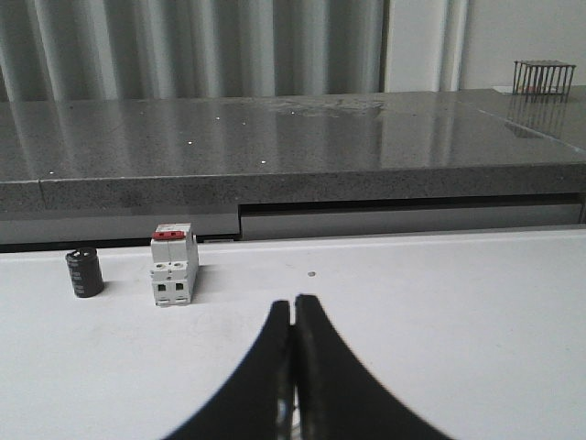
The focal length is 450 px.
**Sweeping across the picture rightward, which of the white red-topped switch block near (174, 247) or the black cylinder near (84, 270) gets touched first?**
the black cylinder

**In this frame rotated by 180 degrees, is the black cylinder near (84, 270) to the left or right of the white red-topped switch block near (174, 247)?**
right

